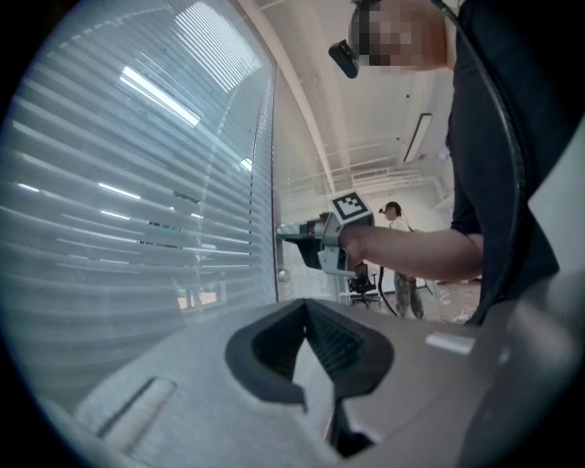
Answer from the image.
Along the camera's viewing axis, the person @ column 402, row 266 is 0.202 m out.
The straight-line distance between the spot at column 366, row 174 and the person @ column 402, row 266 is 3.138 m.
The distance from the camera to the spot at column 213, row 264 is 0.181 m.
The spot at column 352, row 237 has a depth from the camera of 0.232 m.
